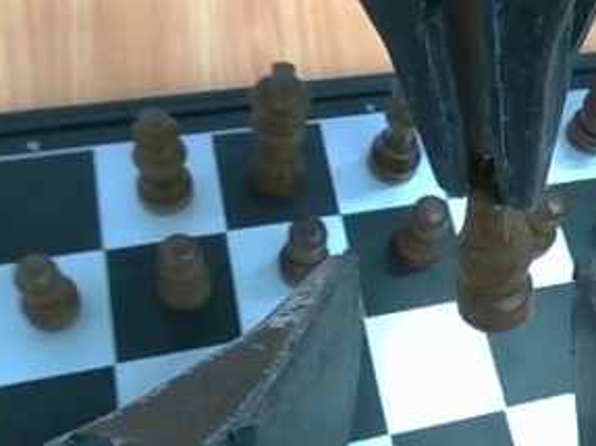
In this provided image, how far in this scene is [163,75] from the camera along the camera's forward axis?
334mm

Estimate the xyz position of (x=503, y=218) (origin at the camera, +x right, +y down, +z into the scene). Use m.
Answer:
(0.039, -0.001, 0.166)

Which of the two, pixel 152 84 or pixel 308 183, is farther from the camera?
pixel 152 84

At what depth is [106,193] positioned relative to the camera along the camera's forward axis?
0.290 metres

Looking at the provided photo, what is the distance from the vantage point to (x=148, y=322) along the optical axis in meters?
0.273

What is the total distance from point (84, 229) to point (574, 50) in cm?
18.3

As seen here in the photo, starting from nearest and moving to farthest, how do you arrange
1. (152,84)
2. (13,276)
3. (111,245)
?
1. (13,276)
2. (111,245)
3. (152,84)

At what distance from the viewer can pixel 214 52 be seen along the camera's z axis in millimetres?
338

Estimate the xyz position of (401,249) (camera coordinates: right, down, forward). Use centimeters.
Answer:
(3.3, 0.8, 28.0)

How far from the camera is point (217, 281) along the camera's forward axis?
0.916ft

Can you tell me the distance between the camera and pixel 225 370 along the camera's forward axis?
3.94 inches

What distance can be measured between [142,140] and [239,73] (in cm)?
8.4

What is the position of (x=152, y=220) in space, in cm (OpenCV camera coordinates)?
(-4.2, -0.1, 28.7)

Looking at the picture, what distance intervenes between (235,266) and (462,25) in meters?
0.150

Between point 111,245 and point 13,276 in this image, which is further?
point 111,245

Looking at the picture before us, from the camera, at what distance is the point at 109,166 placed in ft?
0.964

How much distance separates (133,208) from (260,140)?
4.7 cm

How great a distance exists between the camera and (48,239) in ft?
0.929

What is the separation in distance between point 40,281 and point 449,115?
0.140 m

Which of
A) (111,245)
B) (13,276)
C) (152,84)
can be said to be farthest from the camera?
(152,84)

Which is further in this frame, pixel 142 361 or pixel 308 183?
pixel 308 183

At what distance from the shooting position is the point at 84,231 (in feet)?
0.932
